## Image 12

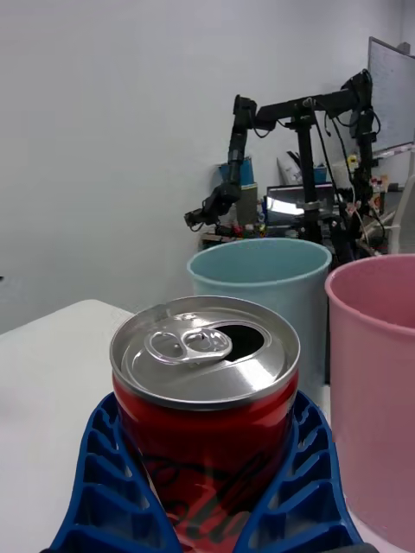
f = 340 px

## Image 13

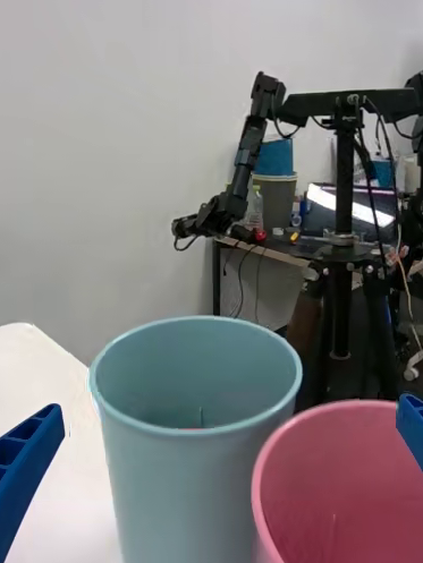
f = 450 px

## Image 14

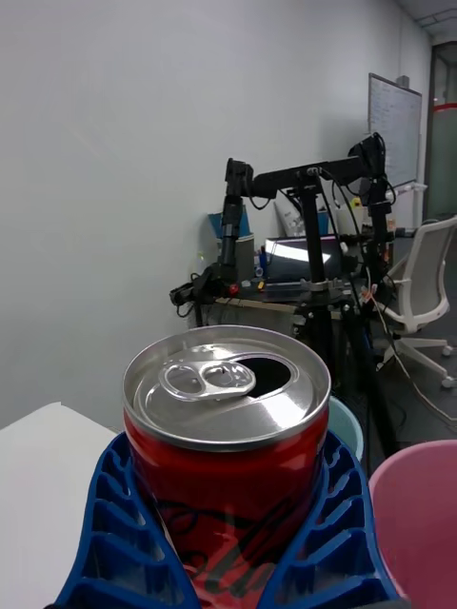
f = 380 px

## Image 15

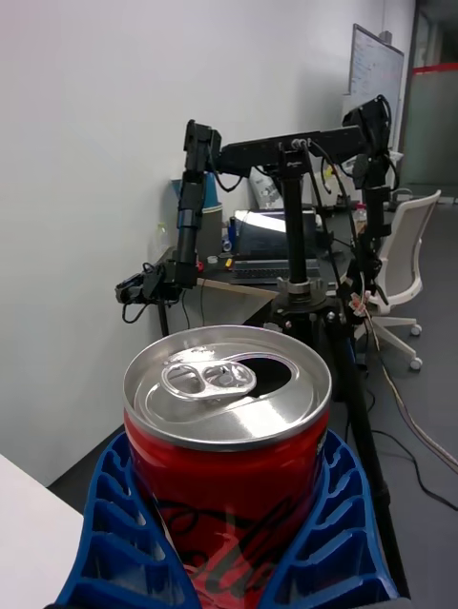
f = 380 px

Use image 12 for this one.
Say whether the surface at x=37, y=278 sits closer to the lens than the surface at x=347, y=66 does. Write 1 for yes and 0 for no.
1
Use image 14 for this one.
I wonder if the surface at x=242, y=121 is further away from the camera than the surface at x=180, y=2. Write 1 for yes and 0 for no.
1
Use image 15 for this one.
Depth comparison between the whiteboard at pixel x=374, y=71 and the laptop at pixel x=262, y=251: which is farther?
whiteboard
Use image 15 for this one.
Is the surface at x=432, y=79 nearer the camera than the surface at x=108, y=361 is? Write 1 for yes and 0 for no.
0
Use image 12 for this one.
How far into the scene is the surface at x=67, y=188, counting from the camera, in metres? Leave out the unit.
1.4
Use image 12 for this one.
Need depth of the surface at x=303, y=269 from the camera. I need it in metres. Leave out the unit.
0.4
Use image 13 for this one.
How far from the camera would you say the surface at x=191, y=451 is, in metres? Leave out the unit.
0.3
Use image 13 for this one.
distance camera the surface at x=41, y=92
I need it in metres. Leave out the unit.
1.3
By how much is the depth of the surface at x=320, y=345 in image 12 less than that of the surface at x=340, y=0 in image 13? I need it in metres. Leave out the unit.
1.7
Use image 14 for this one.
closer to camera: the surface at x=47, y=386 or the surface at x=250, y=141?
surface at x=47, y=386
